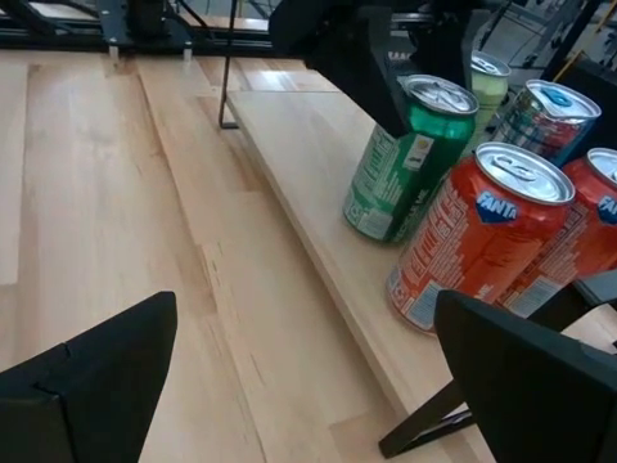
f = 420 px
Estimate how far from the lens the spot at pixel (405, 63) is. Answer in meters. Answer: 0.336 meters.
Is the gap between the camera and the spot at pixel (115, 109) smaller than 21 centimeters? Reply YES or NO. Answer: NO.
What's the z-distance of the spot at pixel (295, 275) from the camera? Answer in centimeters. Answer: 36.7 centimeters.
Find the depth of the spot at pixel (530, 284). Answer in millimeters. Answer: 308 millimeters.
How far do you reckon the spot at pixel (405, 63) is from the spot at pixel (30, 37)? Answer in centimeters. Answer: 51.2 centimeters.
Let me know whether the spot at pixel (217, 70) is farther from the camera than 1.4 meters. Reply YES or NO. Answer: NO.
